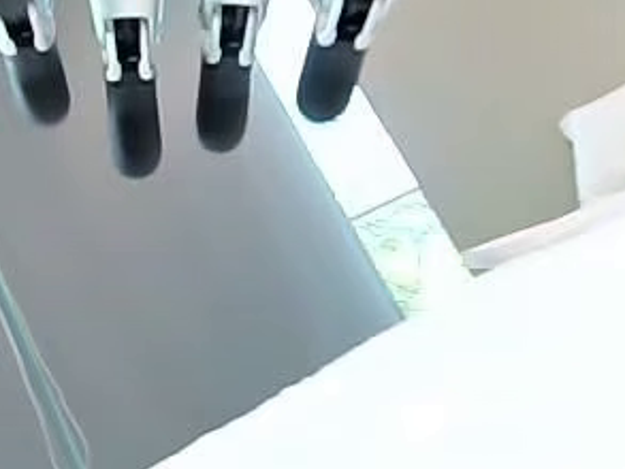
1. Which one is closer to the lens, the surface at (184,299) or the surface at (54,86), in this image? Answer in a sentence.
It's the surface at (54,86).
2. How far back from the lens is the surface at (131,5)? Tell me briefly.
About 14.2 cm.
3. How far does the surface at (5,435) sit from the surface at (111,15)? Answer in a sentence.
It's about 72.3 cm.
4. Please tell me the depth of the surface at (141,118) as seen from the camera. Tell me briefly.
About 17.9 cm.
5. the depth at the surface at (111,15)? Tell me briefly.
Roughly 15.0 cm from the viewpoint.
6. Which is further into the scene, the surface at (5,435) or the surface at (120,7)? Answer in a sentence.
I think the surface at (5,435).
